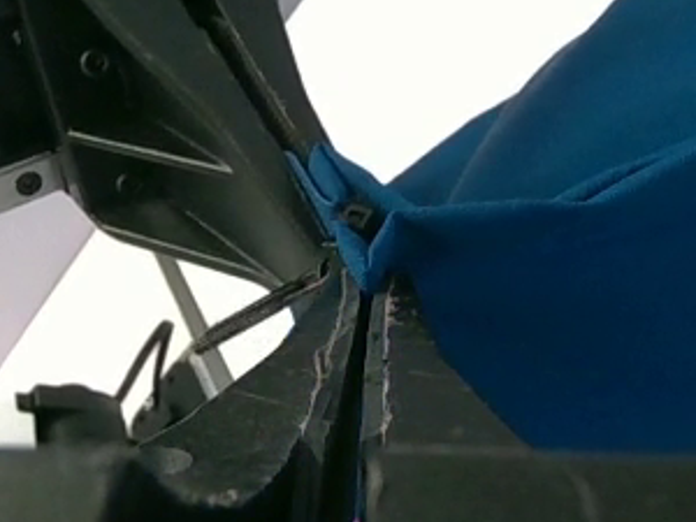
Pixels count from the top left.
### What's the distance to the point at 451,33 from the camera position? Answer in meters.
0.586 m

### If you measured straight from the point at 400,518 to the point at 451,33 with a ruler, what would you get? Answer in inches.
22.8 in

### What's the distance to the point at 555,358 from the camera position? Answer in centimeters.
17.4 cm

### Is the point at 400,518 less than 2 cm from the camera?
no

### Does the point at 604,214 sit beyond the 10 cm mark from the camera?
yes

